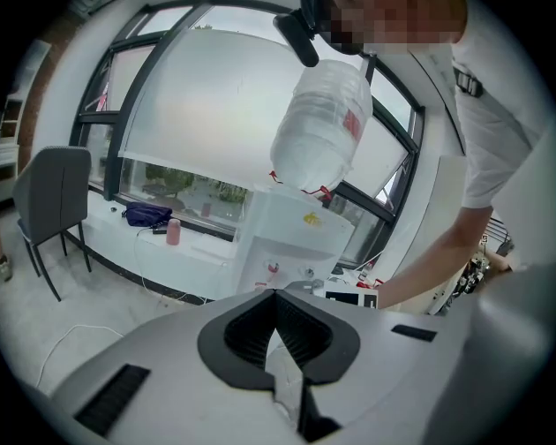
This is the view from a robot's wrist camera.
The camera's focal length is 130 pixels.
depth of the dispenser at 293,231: 29.6 cm
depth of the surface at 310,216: 29.4 cm
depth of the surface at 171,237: 62.0 cm
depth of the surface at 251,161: 84.6 cm
